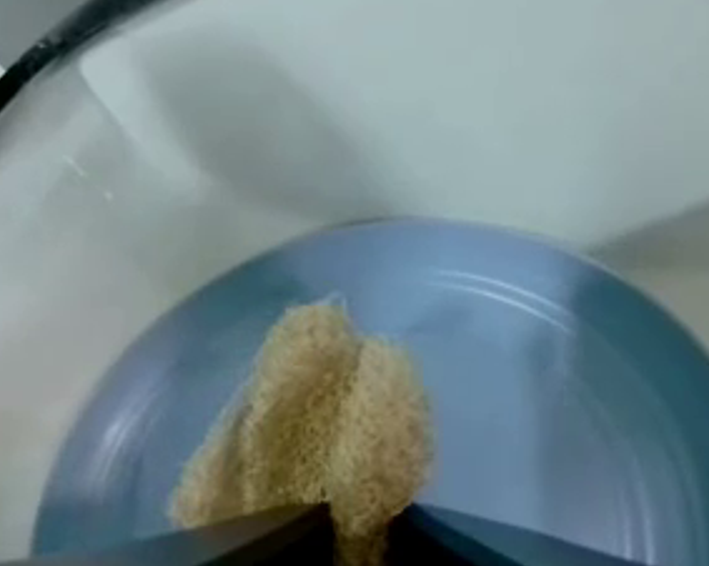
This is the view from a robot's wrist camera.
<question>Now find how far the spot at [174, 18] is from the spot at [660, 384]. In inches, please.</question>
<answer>Approx. 9.5 in</answer>
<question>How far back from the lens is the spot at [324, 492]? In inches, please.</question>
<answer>Approx. 3.8 in</answer>
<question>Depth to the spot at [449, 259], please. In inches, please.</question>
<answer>Approx. 6.5 in</answer>
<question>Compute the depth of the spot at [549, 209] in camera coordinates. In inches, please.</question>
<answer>Approx. 5.5 in</answer>
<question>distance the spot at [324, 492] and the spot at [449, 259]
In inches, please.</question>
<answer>Approx. 4.3 in</answer>
